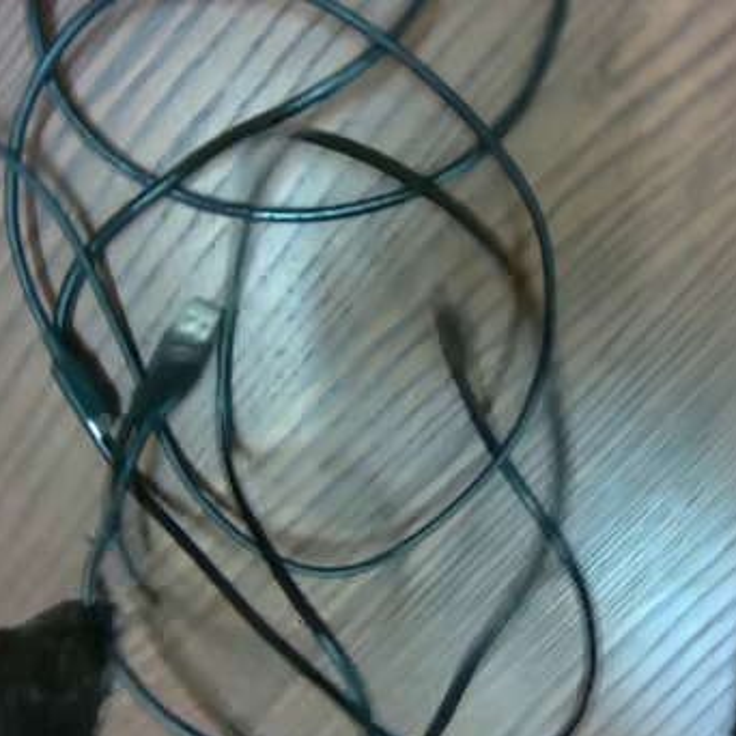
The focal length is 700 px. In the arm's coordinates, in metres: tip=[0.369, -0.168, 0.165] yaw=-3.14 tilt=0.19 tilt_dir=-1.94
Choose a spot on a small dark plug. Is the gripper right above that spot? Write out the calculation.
Small dark plug: pixel (450, 334)
Spot straight below the gripper: (404, 362)
Error right in the picture ~ 0.017 m
Error up in the picture ~ 0.011 m
Picture right, in the arm's axes = (cos(yaw), sin(yaw)) = (cos(-3.14), sin(-3.14)) = (-1.000, -0.002)
Picture up, in the arm's axes = (-sin(yaw), cos(yaw)) = (0.002, -1.000)
Move = error right * picture right + error up * picture up = 0.017 * (-1.000, -0.002) + 0.011 * (0.002, -1.000) = (-0.017, -0.011) m
Target = tip + move = (0.369, -0.168) + (-0.017, -0.011) = (0.352, -0.179) m
Distance to move = sqrt((-0.017)**2 + (-0.011)**2) = 0.02025 m
Lined up (within 0.02 m)? 0.02025 >= 0.02, so no
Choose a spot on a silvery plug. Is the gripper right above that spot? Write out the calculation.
Silvery plug: pixel (188, 334)
Spot straight below the gripper: (404, 362)
Error right in the picture ~ -0.079 m
Error up in the picture ~ 0.011 m
Picture right, in the arm's axes = (cos(yaw), sin(yaw)) = (cos(-3.14), sin(-3.14)) = (-1.000, -0.002)
Picture up, in the arm's axes = (-sin(yaw), cos(yaw)) = (0.002, -1.000)
Move = error right * picture right + error up * picture up = -0.079 * (-1.000, -0.002) + 0.011 * (0.002, -1.000) = (0.079, -0.011) m
Target = tip + move = (0.369, -0.168) + (0.079, -0.011) = (0.448, -0.179) m
Distance to move = sqrt(0.079**2 + (-0.011)**2) = 0.080 m
Lined up (within 0.02 m)? 0.080 >= 0.02, so no
